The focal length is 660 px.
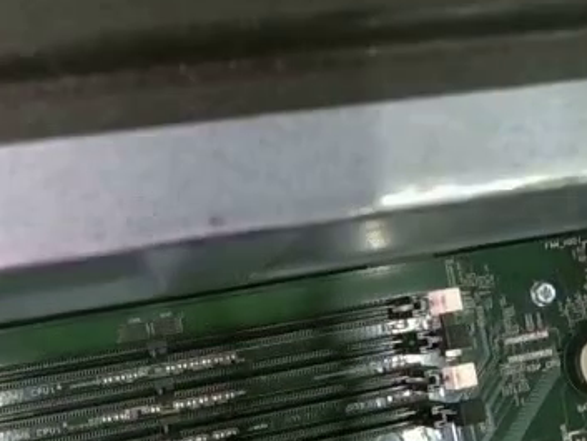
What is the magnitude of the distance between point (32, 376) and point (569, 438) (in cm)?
15.7

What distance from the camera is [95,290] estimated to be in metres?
0.169

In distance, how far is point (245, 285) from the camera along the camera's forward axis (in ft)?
0.602

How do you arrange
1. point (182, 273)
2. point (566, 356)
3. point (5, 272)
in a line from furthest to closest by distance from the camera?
point (566, 356)
point (182, 273)
point (5, 272)

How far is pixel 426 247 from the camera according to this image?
190 mm

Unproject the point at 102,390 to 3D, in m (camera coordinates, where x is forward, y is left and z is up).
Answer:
(0.171, 0.051, -0.045)

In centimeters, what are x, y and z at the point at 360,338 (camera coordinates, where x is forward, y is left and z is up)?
(18.8, -1.9, -3.4)

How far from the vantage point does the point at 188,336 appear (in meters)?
0.178

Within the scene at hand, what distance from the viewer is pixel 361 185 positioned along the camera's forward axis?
38mm

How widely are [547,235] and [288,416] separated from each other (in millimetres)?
99

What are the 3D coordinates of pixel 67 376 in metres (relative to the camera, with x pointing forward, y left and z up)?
(0.169, 0.060, -0.041)

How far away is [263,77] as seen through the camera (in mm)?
38

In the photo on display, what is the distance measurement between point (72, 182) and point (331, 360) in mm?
158

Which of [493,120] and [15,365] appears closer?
[493,120]

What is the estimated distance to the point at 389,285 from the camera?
0.635 ft

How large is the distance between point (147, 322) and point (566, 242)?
13.1cm

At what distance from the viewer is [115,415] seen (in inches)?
6.70

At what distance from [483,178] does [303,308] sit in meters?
0.149

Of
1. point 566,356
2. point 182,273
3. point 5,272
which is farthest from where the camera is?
point 566,356

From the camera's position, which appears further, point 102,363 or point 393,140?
point 102,363

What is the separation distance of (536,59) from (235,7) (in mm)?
19

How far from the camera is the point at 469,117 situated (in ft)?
0.134

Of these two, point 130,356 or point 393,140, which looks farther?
point 130,356
